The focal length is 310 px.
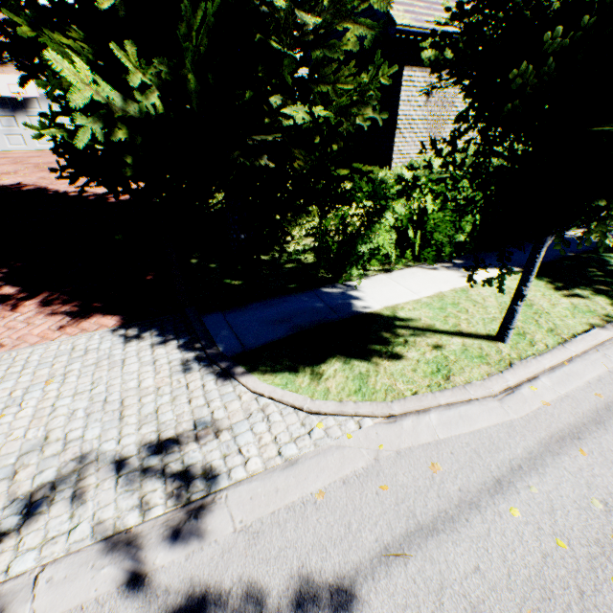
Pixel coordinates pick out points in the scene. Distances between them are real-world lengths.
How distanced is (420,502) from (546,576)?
900 mm

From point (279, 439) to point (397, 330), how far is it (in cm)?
247

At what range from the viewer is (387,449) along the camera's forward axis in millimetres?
3078

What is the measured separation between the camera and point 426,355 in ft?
13.8

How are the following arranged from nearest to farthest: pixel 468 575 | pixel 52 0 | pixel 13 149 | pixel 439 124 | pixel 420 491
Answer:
pixel 468 575
pixel 420 491
pixel 52 0
pixel 439 124
pixel 13 149

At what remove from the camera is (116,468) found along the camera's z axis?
289 centimetres

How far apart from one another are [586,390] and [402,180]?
3465 millimetres

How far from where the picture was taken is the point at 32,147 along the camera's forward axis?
18562 mm

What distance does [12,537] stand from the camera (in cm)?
241

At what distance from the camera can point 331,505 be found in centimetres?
263

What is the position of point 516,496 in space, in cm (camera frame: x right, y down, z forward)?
(184, 167, 269)

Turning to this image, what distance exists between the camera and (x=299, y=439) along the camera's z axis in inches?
125

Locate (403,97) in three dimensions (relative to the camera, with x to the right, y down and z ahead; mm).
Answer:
(2810, -6049, 8859)

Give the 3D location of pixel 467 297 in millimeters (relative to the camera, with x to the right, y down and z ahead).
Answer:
(2948, -166, 5598)

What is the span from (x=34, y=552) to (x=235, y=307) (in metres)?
3.61

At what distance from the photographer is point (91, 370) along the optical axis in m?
4.05

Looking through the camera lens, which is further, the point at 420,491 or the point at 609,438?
the point at 609,438

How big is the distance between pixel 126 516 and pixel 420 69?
37.7 ft

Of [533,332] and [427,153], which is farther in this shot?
[427,153]

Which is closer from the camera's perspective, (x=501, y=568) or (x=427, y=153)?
(x=501, y=568)

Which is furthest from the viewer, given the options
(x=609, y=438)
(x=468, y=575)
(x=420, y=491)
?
(x=609, y=438)

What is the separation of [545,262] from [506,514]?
21.0ft

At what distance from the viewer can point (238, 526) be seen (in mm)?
2492
